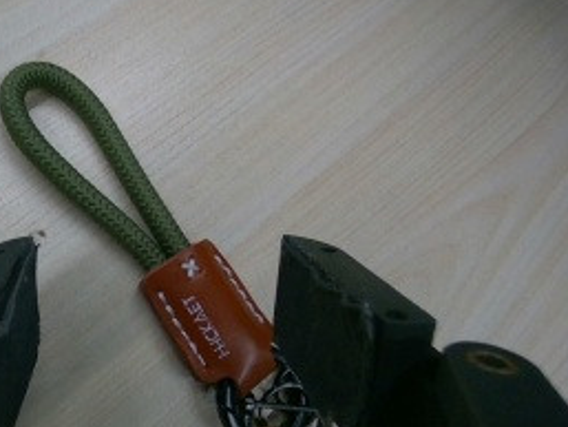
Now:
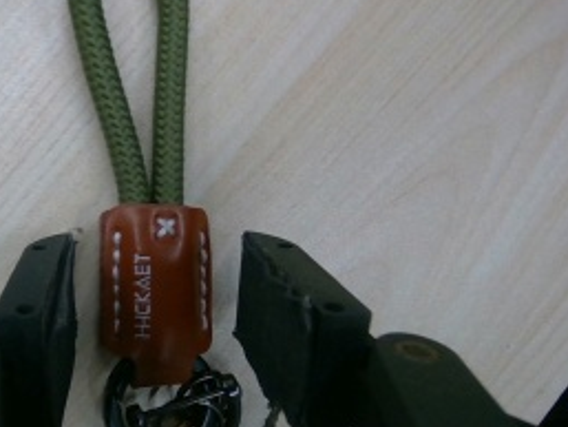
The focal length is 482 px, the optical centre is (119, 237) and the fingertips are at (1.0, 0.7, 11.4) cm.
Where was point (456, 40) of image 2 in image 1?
[428, 179]
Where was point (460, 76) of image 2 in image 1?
[432, 205]
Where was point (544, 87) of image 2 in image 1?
[494, 225]
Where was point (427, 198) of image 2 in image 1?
[406, 292]
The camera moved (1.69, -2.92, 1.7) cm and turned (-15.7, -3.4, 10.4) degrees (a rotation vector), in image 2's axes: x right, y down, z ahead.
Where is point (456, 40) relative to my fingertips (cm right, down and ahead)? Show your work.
Same point in image 1: (428, 179)
Lens distortion: small
With the camera's turn undone = (428, 179) rotated by (15.7, 3.4, -10.4) degrees = (471, -37)
Disparity in y = -37 - 40 = -77 px
Pixels from centre = -37 - 237 = -274 px
Depth = (focal length * move down - pixels from centre * move ahead) / disparity = (482 * (-2.92) - (-274) * 1.7) / (-77) = (-1407.44 - (-465.8)) / (-77) = -941.64 / (-77) = 12.2 cm
Right of the camera = (x - centre x) * depth / focal length = (456 - 119) * 12.2 / 482 = 8.5 cm
Down from the camera = (y - centre y) * depth / focal length = (40 - 237) * 12.2 / 482 = -5.0 cm
Offset = (right, down, depth) - fingertips = (8.5, -5.0, 12.2) - (1.0, 0.7, 11.4) = (7.5, -5.7, 0.8) cm
Is that point where the fingertips would close? no
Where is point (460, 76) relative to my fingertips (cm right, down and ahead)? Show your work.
Same point in image 1: (432, 205)
Lens distortion: small
With the camera's turn undone = (432, 205) rotated by (15.7, 3.4, -10.4) degrees = (476, -5)
Disparity in y = -5 - 76 = -81 px
Pixels from centre = -5 - 237 = -242 px
Depth = (focal length * move down - pixels from centre * move ahead) / disparity = (482 * (-2.92) - (-242) * 1.7) / (-81) = (-1407.44 - (-411.4)) / (-81) = -996.04 / (-81) = 12.3 cm
Right of the camera = (x - centre x) * depth / focal length = (460 - 119) * 12.3 / 482 = 8.7 cm
Down from the camera = (y - centre y) * depth / focal length = (76 - 237) * 12.3 / 482 = -4.1 cm
Offset = (right, down, depth) - fingertips = (8.7, -4.1, 12.3) - (1.0, 0.7, 11.4) = (7.7, -4.8, 0.9) cm
Is that point where the fingertips would close? no
